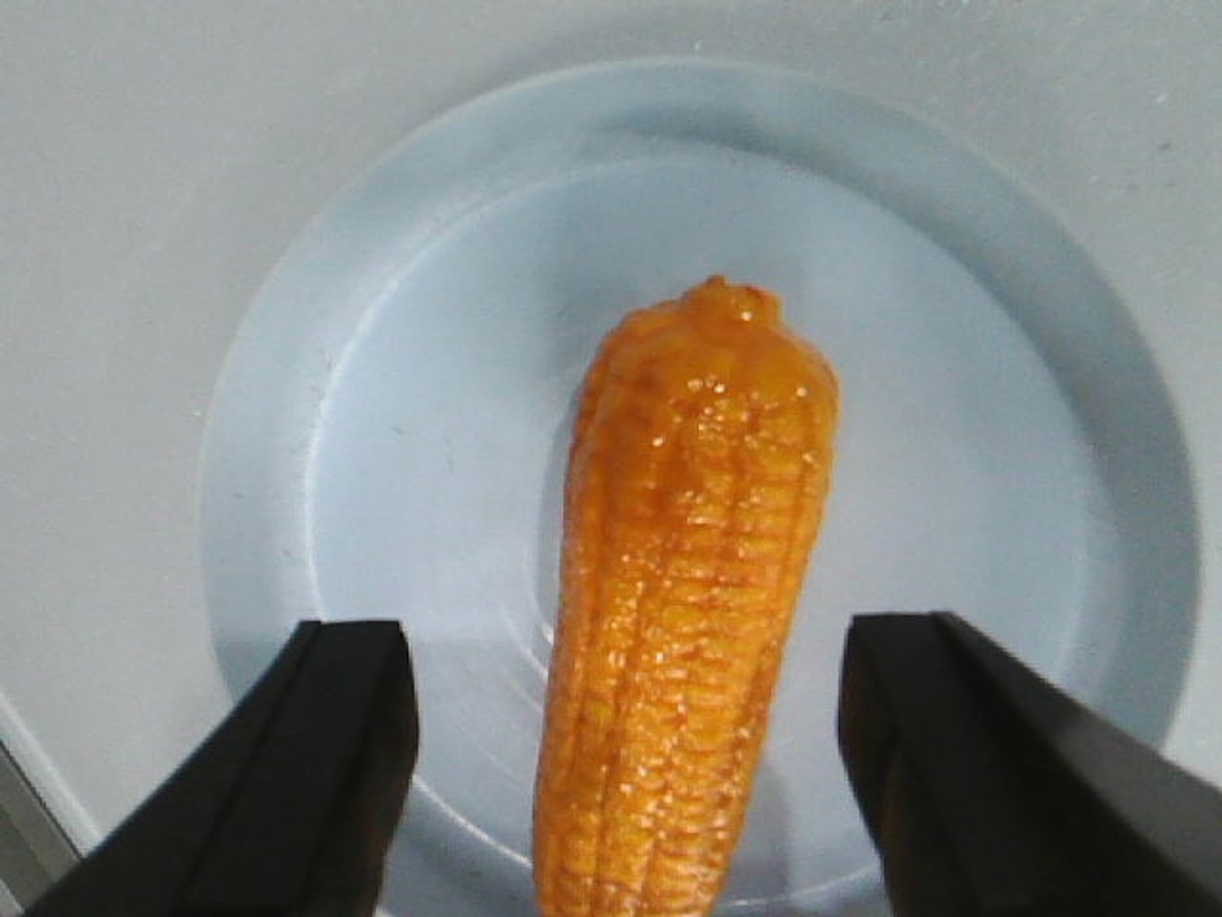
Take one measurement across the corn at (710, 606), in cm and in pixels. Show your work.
Real span: about 3.7 cm
Endpoints: (562, 588), (791, 616)
Span in the image = sqrt((791 - 562)^2 + (616 - 588)^2) = 231 px
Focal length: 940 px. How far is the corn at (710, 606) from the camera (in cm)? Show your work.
Depth = focal length * real span / span in the image = 940 * 3.7 / 231 = 15.1 cm
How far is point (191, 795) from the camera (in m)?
0.080
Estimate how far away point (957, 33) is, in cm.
16.1
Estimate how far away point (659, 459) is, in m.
0.140
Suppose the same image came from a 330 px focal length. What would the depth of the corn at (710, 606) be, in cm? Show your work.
Depth = focal length * real span / span in the image = 330 * 3.7 / 231 = 5.3 cm
